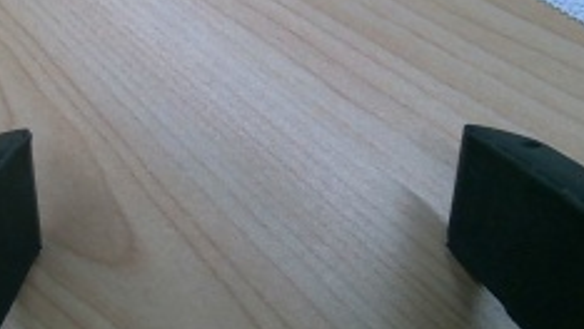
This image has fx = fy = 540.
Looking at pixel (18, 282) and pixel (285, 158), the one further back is pixel (285, 158).
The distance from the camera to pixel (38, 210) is 3.9 in.
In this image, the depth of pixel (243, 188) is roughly 4.3 in.
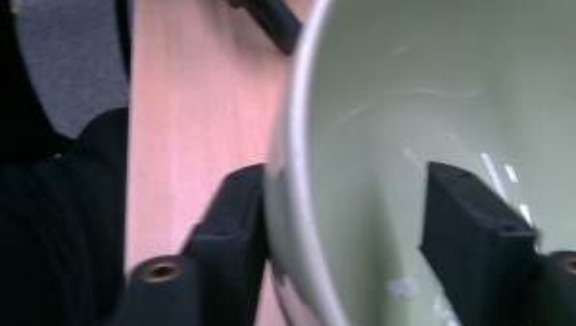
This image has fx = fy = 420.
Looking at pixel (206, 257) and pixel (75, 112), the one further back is pixel (75, 112).
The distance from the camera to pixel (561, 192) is 5.2 in.
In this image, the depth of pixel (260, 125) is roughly 9.2 in.
